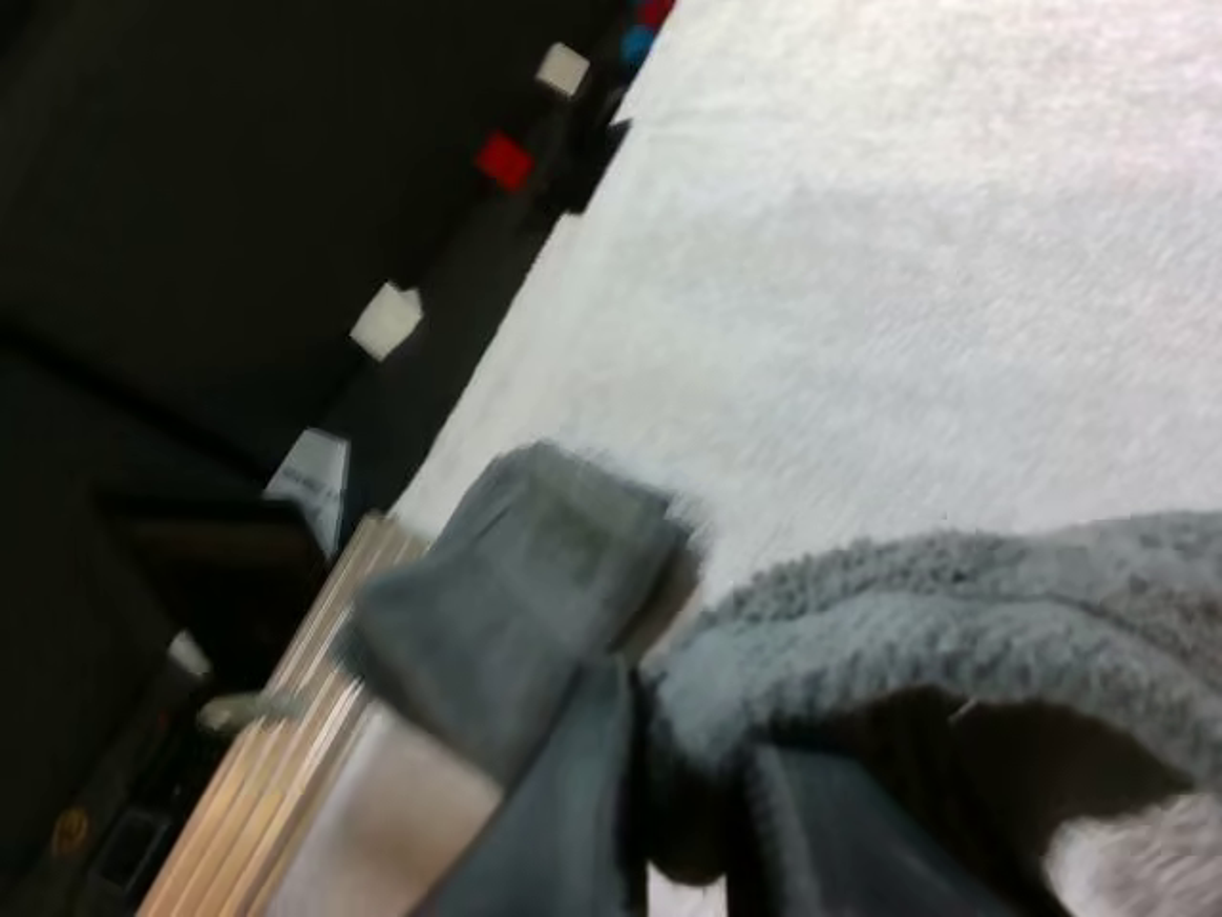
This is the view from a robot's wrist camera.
<question>Give me the width of the small white tag located at (392, 314), please. Report lengths in centimetres.</question>
<answer>5.3 cm</answer>
